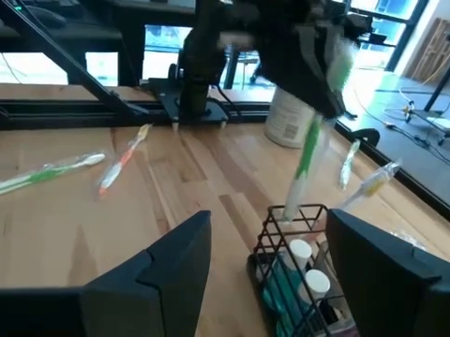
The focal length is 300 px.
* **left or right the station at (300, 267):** Right
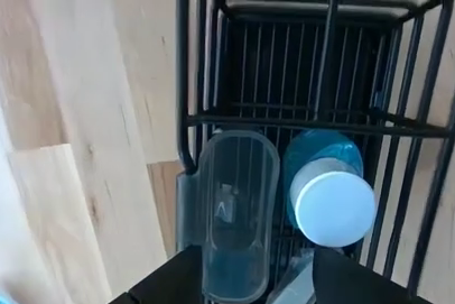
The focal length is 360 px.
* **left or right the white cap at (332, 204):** Right
